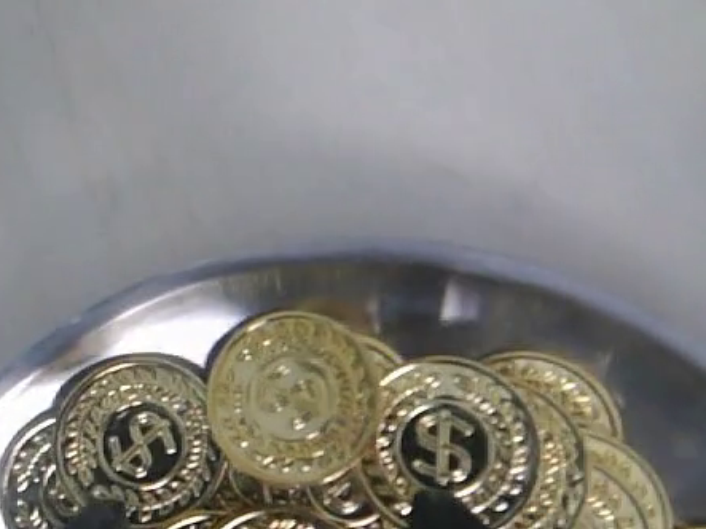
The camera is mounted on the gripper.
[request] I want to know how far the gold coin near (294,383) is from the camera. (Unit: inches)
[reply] It's about 6.0 inches away.
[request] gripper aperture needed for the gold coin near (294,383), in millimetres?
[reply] 33 millimetres or so.
